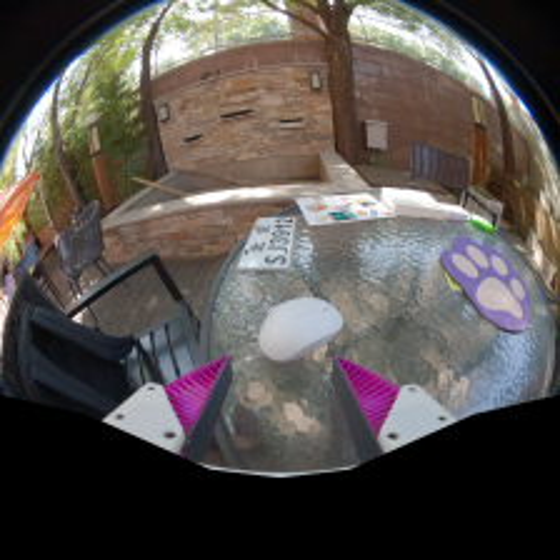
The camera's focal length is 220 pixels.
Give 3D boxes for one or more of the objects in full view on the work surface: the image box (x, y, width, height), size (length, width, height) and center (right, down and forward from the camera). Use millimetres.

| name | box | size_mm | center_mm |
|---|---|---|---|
| white computer mouse | [258, 298, 84, 64] | [88, 58, 34] | [21, 54, 230] |

